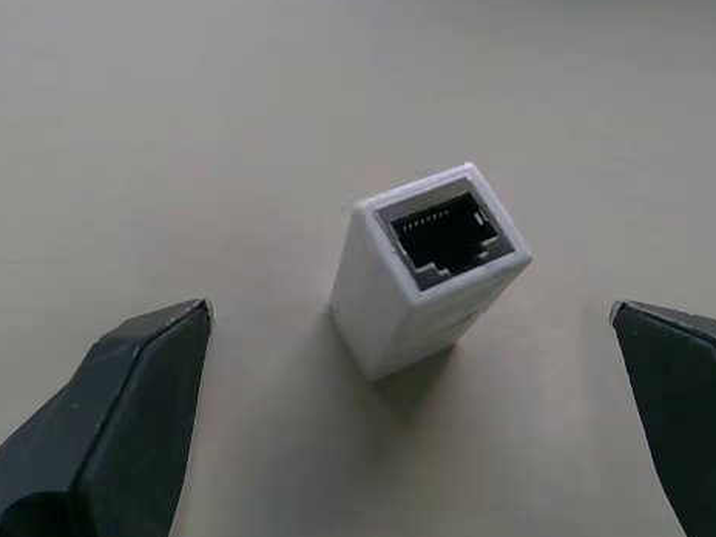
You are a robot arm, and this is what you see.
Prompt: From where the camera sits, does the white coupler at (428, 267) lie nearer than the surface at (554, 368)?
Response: yes

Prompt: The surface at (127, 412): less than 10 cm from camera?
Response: yes

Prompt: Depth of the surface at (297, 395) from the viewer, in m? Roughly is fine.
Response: About 0.10 m.

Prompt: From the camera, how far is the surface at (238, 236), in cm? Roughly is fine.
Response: Somewhere near 11 cm.

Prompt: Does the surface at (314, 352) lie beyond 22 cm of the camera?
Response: no

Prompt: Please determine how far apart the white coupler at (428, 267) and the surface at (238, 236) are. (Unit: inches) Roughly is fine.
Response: About 2 in.

